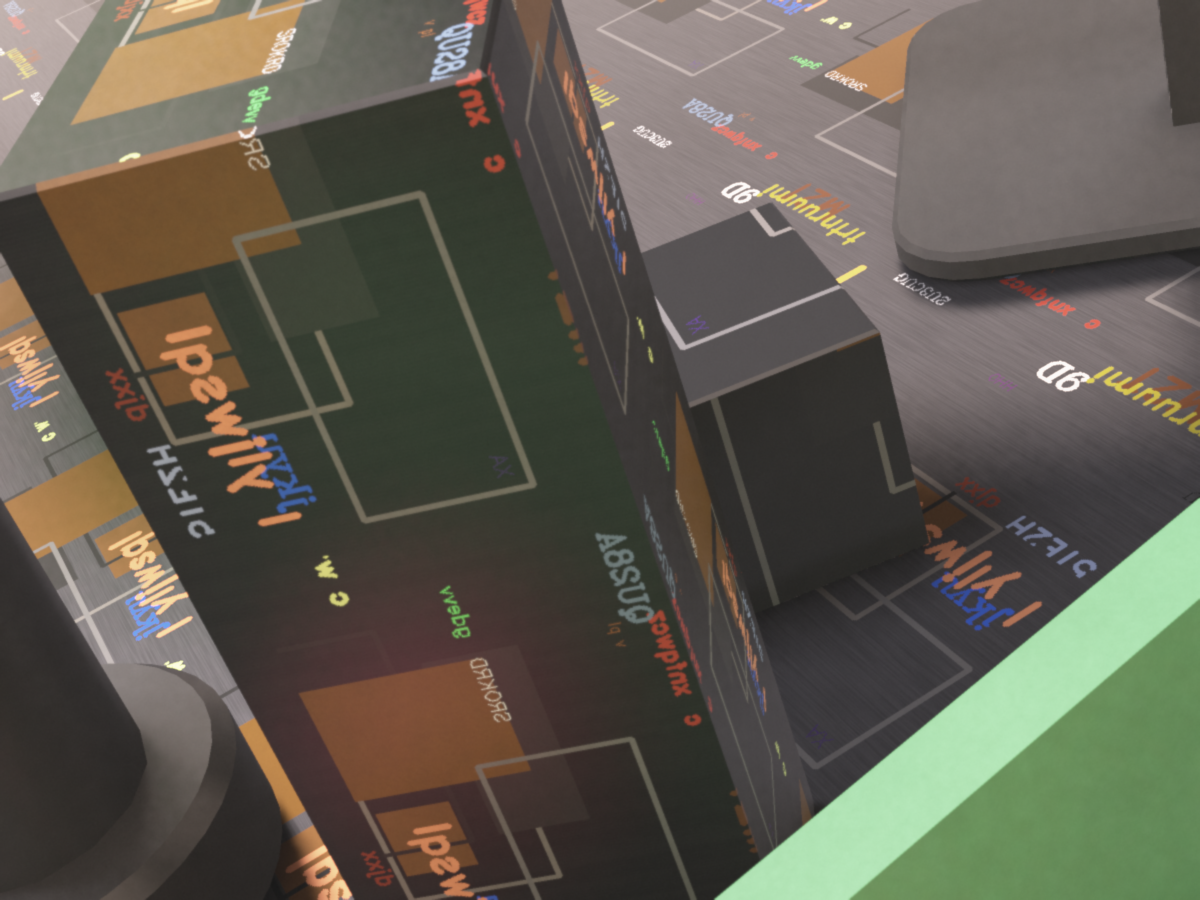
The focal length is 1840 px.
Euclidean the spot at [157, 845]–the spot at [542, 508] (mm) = 166
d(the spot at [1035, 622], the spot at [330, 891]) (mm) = 167
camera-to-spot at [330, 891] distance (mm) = 405
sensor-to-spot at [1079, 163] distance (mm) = 541
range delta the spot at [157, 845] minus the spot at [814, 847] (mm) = 161
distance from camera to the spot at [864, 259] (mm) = 551
